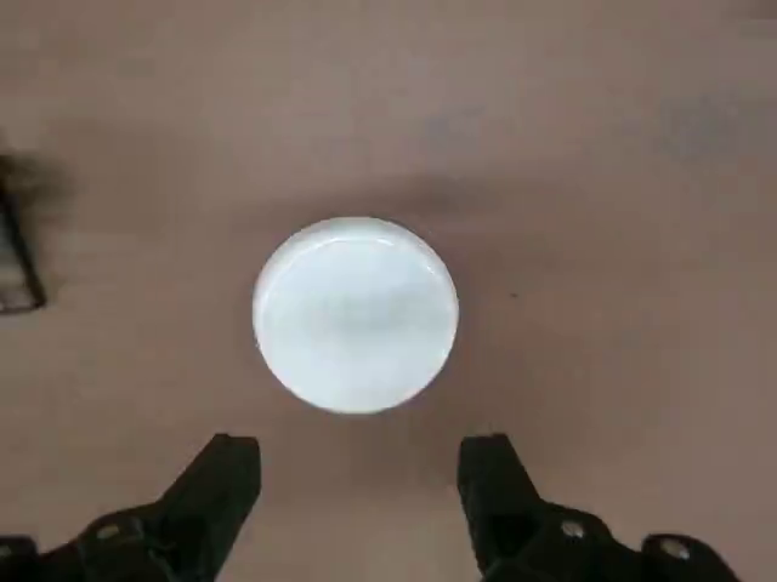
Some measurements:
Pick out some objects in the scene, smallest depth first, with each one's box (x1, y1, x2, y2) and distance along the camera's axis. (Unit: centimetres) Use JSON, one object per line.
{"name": "white round lid", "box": [253, 217, 458, 413], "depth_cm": 37.9}
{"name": "black framed object", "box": [0, 176, 46, 315], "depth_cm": 40.6}

